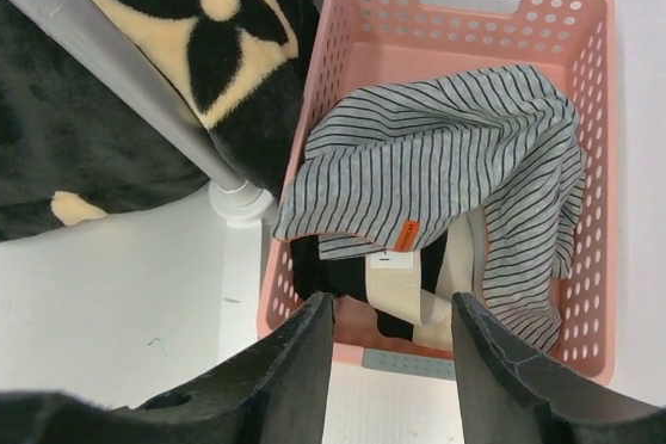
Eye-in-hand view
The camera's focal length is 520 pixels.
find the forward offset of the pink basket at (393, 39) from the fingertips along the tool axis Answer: About 13.4 inches.
